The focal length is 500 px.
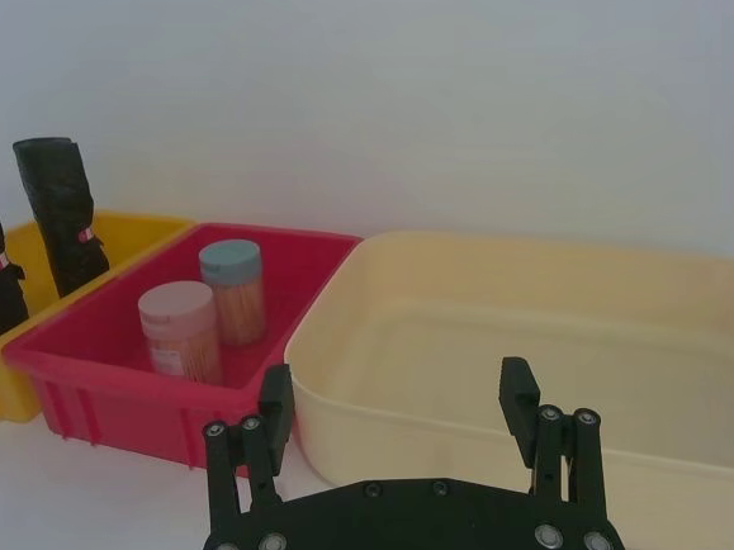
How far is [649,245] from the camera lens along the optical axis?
1.580 ft

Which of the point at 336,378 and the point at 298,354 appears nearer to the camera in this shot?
the point at 298,354

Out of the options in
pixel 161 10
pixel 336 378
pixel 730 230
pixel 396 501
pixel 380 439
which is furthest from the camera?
pixel 161 10

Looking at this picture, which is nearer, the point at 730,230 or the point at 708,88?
the point at 708,88

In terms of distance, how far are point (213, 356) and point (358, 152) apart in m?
0.262

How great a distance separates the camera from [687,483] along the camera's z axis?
22.2cm

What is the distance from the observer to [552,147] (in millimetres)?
467

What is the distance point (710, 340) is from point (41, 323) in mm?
537

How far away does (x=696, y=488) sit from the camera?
0.222 metres

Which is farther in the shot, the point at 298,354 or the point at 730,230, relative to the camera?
the point at 730,230

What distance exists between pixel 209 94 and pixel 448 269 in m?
0.312

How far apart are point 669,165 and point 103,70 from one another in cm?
59.1

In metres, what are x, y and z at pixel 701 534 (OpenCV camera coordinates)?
(0.160, 0.124, 0.239)

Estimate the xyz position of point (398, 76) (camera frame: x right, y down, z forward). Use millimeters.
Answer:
(30, -190, 474)

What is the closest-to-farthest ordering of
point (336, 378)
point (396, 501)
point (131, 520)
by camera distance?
1. point (396, 501)
2. point (131, 520)
3. point (336, 378)

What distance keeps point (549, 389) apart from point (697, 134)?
0.265 m

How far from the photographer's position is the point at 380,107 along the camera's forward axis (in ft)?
1.609

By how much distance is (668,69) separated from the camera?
0.416m

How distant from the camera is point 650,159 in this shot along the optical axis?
0.450 meters

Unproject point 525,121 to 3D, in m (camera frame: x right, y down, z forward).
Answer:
(0.148, -0.144, 0.462)

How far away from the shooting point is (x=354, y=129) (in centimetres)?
50.7

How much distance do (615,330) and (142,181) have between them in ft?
1.775

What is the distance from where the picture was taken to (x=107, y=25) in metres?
0.523
